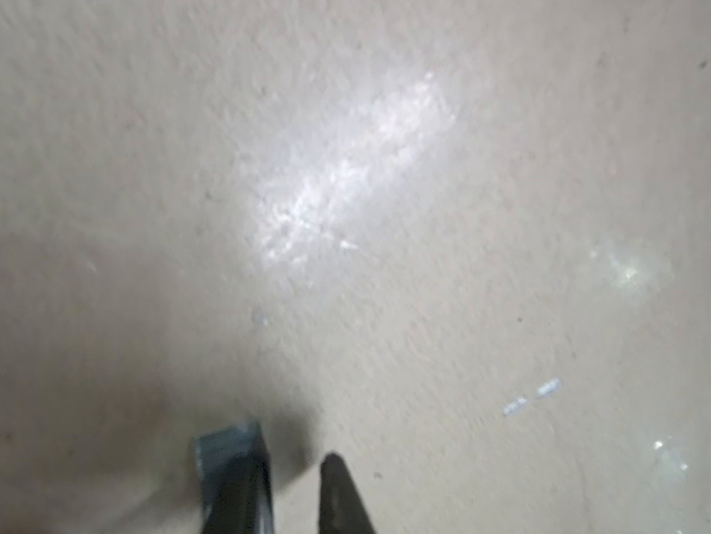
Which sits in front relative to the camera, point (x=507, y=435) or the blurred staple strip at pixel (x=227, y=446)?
blurred staple strip at pixel (x=227, y=446)

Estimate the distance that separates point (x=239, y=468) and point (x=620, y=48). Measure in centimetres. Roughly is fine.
10

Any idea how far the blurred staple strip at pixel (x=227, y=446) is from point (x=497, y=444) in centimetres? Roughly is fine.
7

